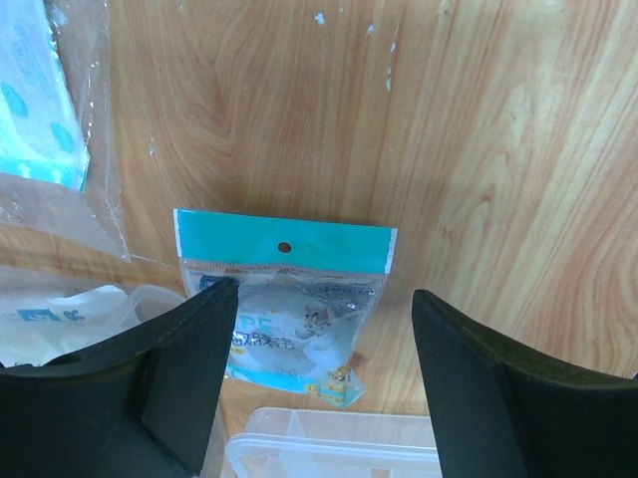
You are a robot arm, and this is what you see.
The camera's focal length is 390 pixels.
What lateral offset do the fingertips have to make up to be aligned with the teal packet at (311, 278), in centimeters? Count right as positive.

-0.4

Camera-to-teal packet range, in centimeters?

14.6

